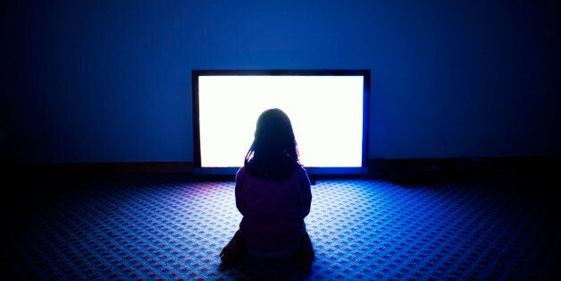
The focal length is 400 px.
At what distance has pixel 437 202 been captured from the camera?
2.76 m

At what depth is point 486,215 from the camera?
251cm

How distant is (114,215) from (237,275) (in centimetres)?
112

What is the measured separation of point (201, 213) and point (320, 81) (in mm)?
1372

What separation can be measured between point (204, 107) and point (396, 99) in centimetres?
165

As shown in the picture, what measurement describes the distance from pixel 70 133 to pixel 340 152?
2304 mm

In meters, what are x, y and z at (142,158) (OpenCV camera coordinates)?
(-1.21, 0.16, 3.53)

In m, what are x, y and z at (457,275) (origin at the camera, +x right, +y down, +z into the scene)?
(0.78, 0.59, 1.77)

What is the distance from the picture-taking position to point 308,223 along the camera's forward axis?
93.9 inches

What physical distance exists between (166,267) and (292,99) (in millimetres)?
1707

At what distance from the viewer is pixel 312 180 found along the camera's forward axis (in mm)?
3205

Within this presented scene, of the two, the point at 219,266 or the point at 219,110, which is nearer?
the point at 219,266

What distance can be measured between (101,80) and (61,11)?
63 cm

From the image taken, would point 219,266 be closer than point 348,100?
Yes

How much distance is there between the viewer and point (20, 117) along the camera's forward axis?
11.3 ft

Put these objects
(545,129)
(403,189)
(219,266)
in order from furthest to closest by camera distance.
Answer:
(545,129)
(403,189)
(219,266)

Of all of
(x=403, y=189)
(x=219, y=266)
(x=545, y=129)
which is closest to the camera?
(x=219, y=266)

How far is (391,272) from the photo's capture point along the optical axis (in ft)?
5.92

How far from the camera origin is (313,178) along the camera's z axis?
128 inches

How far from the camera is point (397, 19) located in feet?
11.2

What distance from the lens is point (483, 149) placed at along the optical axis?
3.67m

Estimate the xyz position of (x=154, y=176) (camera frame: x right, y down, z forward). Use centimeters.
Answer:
(-107, 31, 339)

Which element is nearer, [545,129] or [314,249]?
[314,249]
